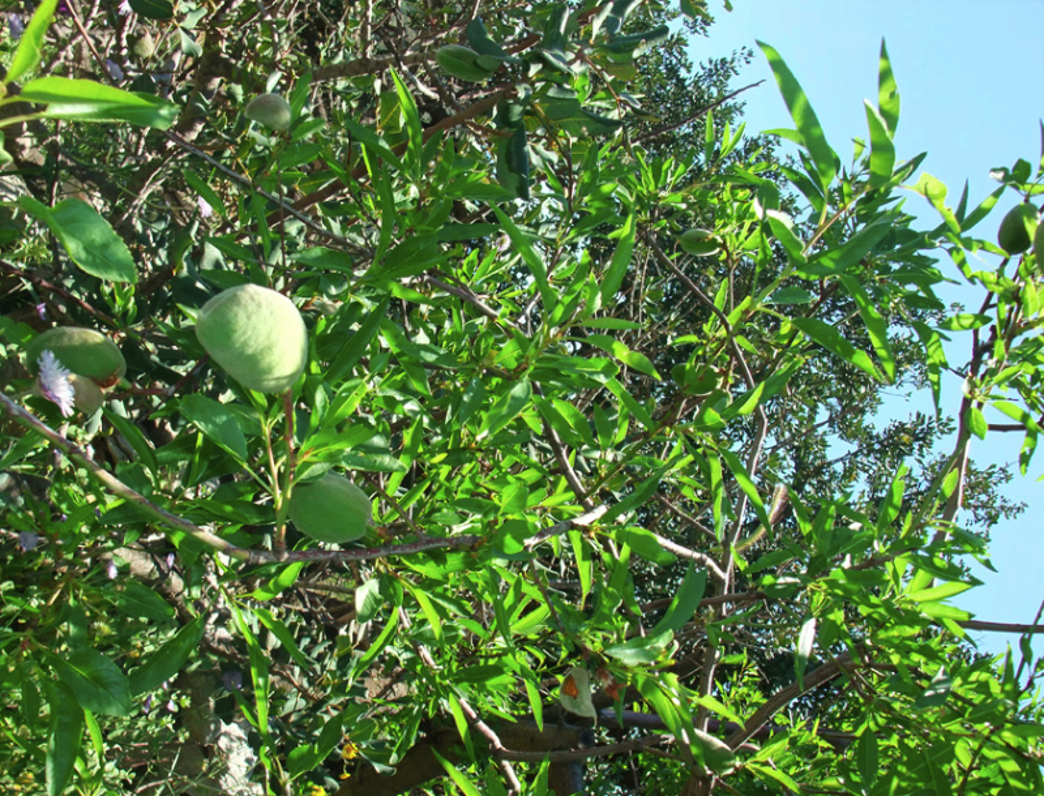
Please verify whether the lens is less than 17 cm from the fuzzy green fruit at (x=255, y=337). no
